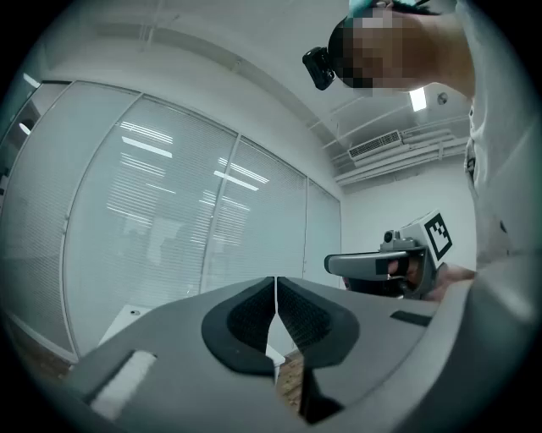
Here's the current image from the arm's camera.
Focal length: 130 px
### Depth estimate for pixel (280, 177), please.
1.43 m

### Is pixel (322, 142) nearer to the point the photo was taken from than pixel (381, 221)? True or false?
false

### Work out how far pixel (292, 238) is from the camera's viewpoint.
1.37 m

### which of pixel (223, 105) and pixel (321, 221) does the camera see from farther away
pixel (321, 221)

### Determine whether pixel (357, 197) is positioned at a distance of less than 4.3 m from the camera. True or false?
true

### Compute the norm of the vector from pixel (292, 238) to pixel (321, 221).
0.65 m

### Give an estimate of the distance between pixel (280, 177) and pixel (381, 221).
1.87 m

